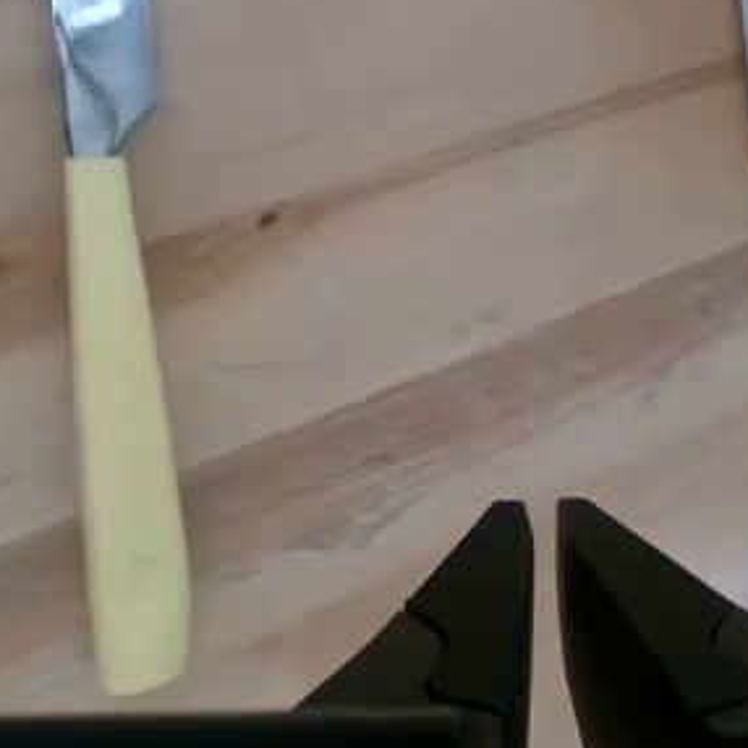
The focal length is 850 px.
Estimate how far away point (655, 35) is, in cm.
19.0
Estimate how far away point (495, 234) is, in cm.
18.9
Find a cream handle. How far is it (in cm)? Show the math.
Position in the image: (126, 464)
Edges: (80, 429), (168, 421)
Size in the image = sqrt((168 - 80)**2 + (429 - 421)**2) = 88 px
Physical size ~ 1.6 cm
Depth = focal length * physical size / size in the image = 850 * 1.6 / 88 = 15.5 cm
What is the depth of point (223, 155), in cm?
16.2
